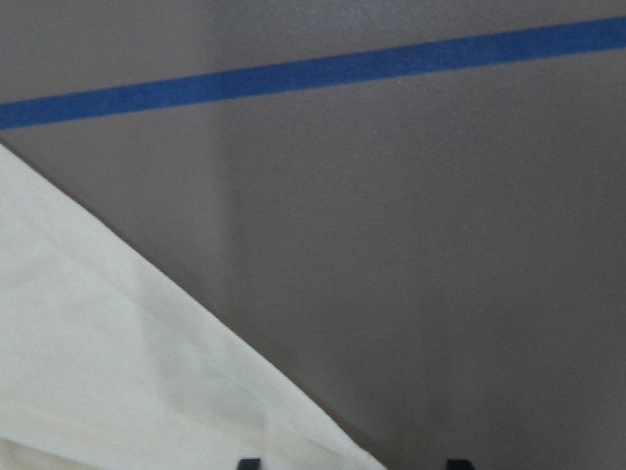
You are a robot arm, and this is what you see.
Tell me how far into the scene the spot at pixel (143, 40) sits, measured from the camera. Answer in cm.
16.5 cm
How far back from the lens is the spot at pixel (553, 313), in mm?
150 mm
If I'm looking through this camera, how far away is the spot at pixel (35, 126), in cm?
17.1 cm
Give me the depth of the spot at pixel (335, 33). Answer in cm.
15.6 cm
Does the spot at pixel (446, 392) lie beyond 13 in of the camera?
Nope
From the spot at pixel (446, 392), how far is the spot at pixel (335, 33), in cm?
12.9 cm
